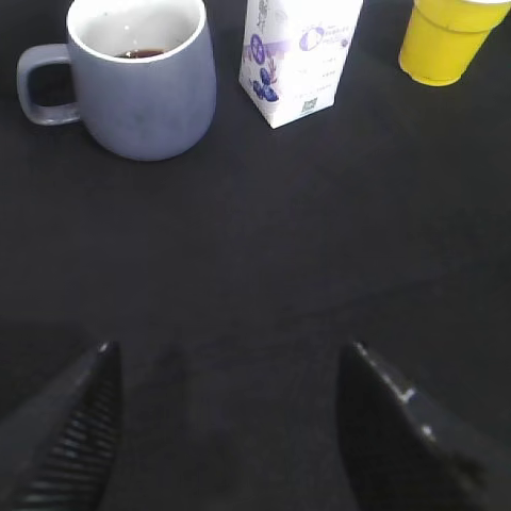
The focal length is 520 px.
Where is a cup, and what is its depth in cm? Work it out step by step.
Location: (142, 101)
Edge pixels: (16, 80), (216, 80)
Apparent size = 216 − 16 = 200 px
Physical size ≈ 11.7 cm
Depth = focal length × physical size / apparent size = 520 × 11.7 / 200 = 30.4 cm
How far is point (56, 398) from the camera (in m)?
0.084
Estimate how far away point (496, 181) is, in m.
0.336
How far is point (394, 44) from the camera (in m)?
0.403
